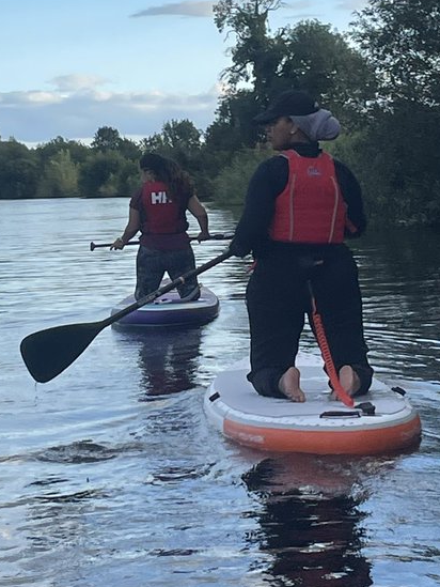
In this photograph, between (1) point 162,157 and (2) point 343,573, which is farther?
(1) point 162,157

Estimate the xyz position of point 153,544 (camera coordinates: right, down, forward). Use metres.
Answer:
(-0.31, 1.18, 6.29)

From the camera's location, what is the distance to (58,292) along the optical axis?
2264 centimetres

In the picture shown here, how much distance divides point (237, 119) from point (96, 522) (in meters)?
72.2

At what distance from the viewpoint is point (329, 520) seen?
262 inches

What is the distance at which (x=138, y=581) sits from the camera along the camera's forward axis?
5.69m

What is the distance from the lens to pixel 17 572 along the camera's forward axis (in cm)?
592

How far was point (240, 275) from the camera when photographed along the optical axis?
2747 cm

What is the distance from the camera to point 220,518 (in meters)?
6.76

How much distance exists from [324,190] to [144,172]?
233 inches

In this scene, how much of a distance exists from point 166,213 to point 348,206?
570 cm

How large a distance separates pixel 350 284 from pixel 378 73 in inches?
1474

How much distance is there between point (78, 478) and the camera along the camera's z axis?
784 cm

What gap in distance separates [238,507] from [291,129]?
2711 mm

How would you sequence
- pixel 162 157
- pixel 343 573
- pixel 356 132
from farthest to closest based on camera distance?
pixel 356 132 → pixel 162 157 → pixel 343 573

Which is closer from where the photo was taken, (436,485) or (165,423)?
(436,485)

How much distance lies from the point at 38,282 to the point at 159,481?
18.1 meters

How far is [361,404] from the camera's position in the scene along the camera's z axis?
7.97 meters

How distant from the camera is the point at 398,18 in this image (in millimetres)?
43536

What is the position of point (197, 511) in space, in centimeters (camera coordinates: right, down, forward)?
(-12, 113, 692)

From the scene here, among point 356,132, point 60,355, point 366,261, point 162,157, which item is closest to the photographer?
point 60,355

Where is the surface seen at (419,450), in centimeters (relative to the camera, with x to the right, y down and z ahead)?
(124, 98, 830)
